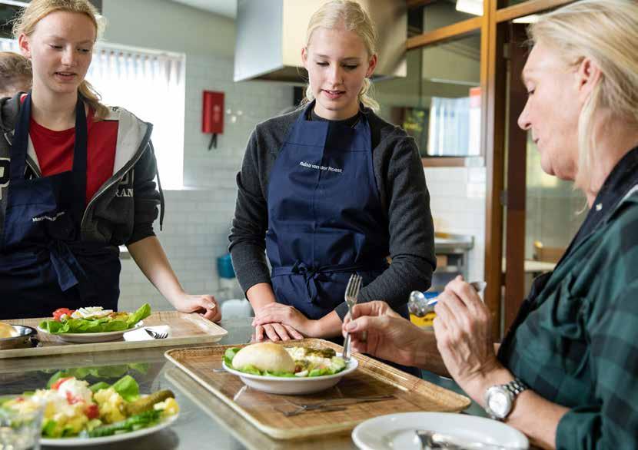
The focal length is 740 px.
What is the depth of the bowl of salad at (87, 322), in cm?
188.6
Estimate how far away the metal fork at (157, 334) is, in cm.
194.8
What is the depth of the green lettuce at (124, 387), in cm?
128.7
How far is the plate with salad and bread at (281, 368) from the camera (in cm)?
140.9
